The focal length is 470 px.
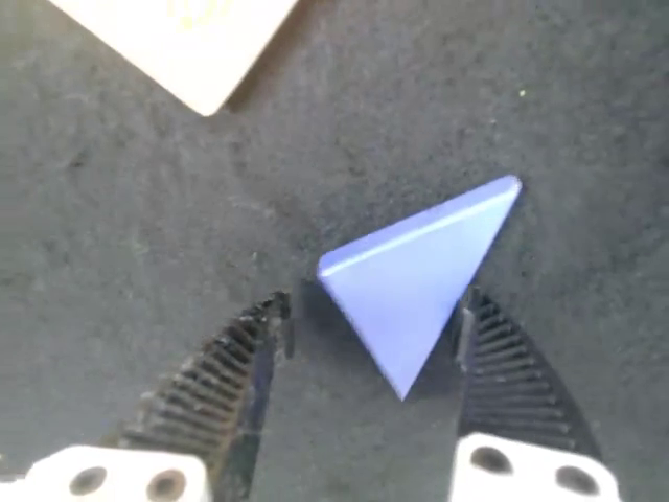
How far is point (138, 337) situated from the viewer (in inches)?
5.17

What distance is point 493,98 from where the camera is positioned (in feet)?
0.318

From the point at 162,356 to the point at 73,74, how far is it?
7.6 centimetres

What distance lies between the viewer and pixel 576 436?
79mm

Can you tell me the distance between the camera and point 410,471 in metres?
0.152

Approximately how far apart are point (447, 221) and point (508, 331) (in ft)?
0.089

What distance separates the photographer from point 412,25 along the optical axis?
91mm

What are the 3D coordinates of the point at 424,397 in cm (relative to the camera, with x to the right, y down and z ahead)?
(2.8, 4.4, 13.7)

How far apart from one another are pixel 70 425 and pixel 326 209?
11.1 cm

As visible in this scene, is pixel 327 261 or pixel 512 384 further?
pixel 327 261

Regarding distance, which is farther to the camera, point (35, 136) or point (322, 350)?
point (322, 350)

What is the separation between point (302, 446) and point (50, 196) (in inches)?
3.97

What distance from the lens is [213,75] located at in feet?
0.296

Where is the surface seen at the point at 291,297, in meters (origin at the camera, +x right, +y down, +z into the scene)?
(-0.010, 0.014, 0.123)

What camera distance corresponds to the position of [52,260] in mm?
121

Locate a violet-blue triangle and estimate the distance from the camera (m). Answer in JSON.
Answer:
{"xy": [418, 267], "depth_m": 0.109}

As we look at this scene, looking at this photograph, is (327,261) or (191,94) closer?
(191,94)

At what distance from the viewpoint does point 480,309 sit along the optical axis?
109 millimetres
